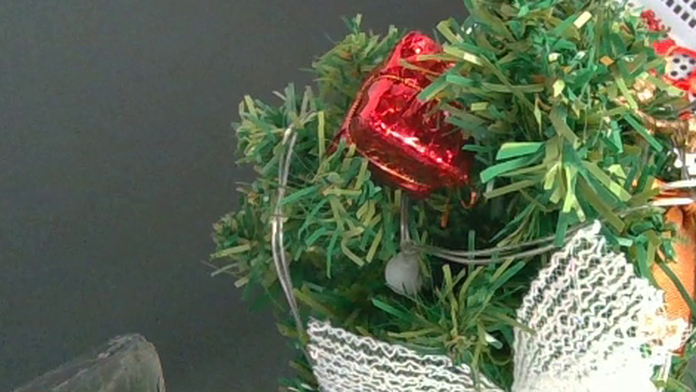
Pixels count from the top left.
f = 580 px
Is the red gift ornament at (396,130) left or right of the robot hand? left
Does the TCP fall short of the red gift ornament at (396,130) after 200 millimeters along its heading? No
